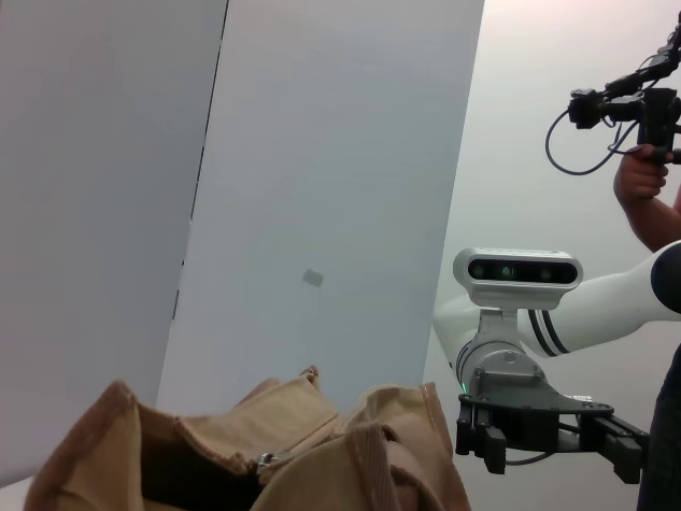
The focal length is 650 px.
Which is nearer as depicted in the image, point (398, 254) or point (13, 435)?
point (13, 435)

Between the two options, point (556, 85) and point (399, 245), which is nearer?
point (399, 245)

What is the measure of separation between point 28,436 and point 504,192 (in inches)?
34.57

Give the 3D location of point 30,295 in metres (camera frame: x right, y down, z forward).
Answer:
(-0.296, 0.038, 0.630)

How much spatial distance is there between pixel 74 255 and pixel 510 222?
79.3cm

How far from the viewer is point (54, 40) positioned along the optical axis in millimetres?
620

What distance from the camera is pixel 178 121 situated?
2.718ft

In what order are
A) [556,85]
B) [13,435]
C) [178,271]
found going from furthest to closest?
[556,85]
[178,271]
[13,435]

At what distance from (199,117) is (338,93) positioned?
0.624 ft

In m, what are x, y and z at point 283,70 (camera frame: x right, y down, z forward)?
(-0.078, -0.253, 0.898)

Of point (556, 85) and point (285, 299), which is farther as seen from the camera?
point (556, 85)

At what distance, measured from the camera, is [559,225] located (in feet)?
3.993

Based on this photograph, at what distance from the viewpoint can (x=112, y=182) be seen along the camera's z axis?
722 millimetres

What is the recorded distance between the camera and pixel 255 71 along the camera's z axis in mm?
897

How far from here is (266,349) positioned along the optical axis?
0.870 meters

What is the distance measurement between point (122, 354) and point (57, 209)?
21.1 cm

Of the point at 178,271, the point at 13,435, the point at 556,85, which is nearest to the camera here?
the point at 13,435

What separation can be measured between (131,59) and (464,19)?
0.455 m

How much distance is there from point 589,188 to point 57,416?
38.19 inches

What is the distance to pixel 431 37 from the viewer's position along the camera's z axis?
0.916m

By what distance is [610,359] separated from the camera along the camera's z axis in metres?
1.252

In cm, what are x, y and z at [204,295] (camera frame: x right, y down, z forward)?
(-18.0, 5.3, 87.0)

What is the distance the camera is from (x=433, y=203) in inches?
35.19
